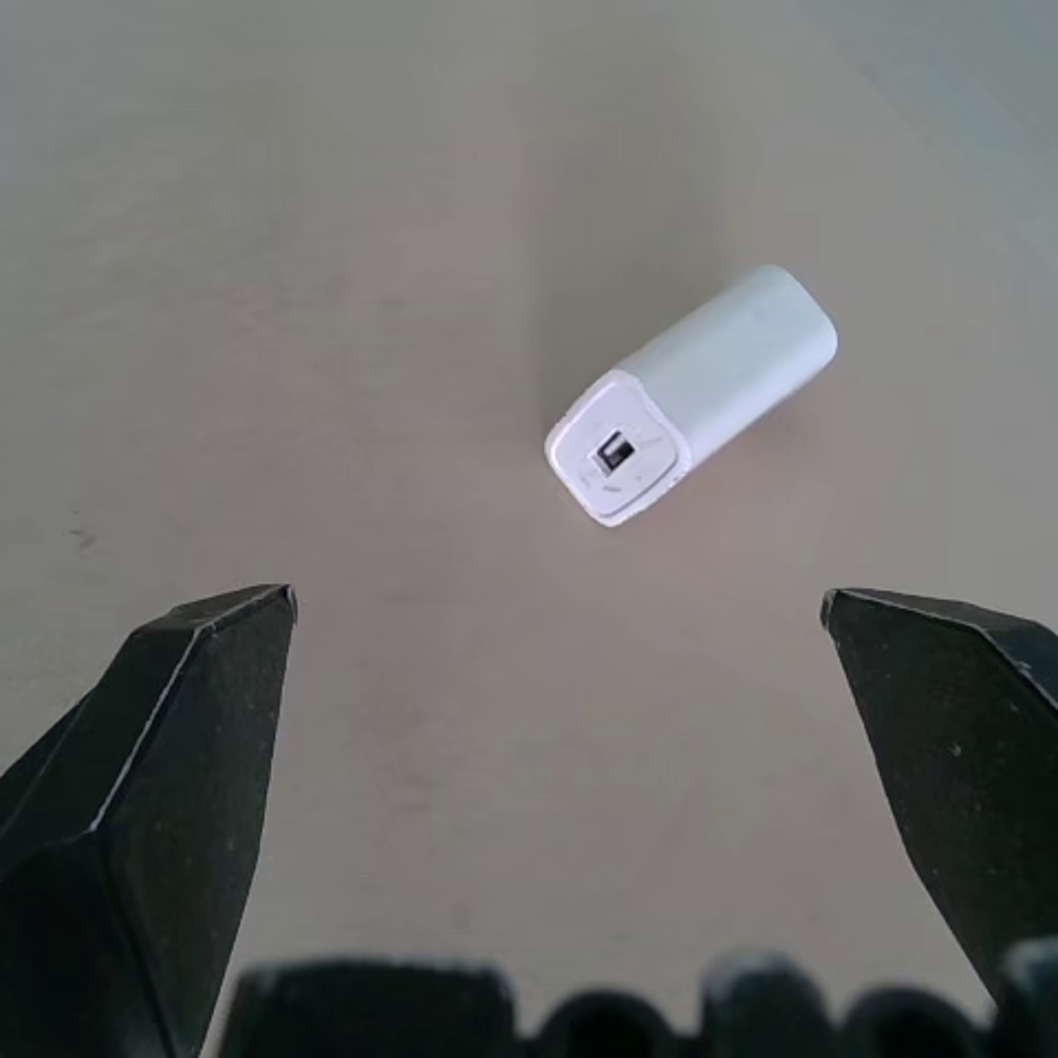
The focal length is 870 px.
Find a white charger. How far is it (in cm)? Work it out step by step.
Location: (739, 353)
Edge pixels: (569, 486), (810, 296)
Size in pixels = √((810 − 569)² + (486 − 296)²) = 307 px
Actual size ≈ 5.7 cm
Depth = focal length × actual size / size in pixels = 870 × 5.7 / 307 = 16.2 cm
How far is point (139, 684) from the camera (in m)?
0.069
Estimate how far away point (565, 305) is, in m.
0.193
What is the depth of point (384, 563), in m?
0.160
